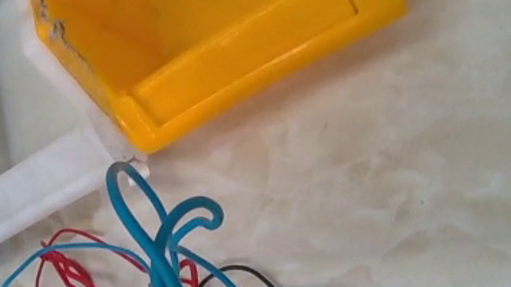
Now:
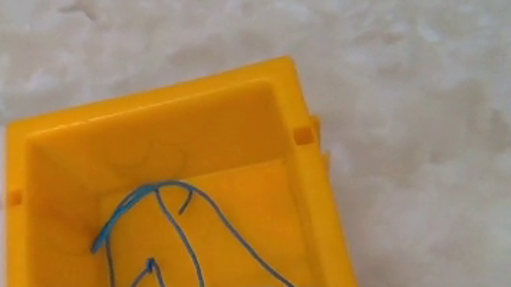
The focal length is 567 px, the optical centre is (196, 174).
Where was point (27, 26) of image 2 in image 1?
out of view
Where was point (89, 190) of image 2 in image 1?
out of view
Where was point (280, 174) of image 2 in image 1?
out of view
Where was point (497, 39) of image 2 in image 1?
out of view
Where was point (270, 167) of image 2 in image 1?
out of view
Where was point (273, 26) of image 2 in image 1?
out of view
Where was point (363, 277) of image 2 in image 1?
out of view
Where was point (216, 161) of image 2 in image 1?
out of view
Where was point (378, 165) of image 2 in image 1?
out of view
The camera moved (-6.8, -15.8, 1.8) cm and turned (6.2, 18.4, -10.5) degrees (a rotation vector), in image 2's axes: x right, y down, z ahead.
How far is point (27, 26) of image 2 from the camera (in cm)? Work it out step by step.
Same point in image 1: out of view, so can't triangulate
Estimated depth ≈ 35.4 cm
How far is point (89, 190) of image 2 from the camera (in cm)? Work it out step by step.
Same point in image 1: out of view, so can't triangulate
Estimated depth ≈ 26.8 cm
